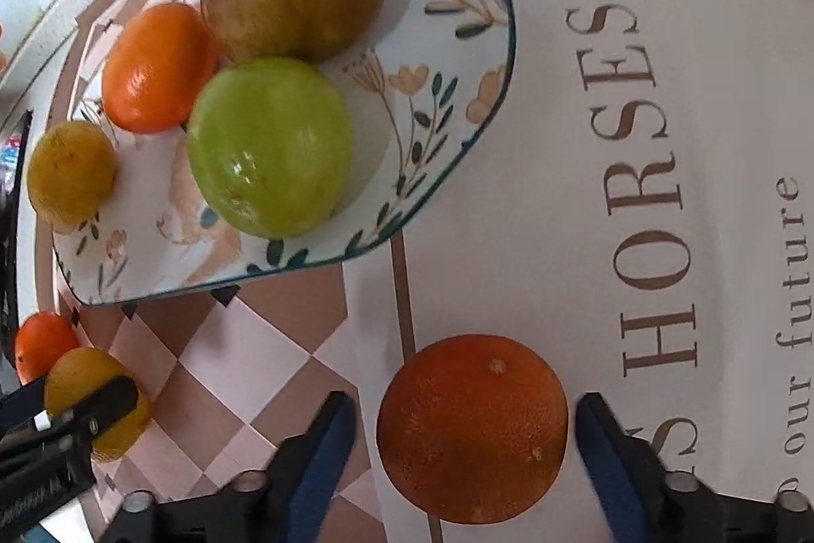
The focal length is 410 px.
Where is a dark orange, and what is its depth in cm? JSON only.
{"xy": [472, 422], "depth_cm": 9.2}
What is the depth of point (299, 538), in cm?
6.7
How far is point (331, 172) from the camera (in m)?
0.111
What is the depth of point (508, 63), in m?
0.106
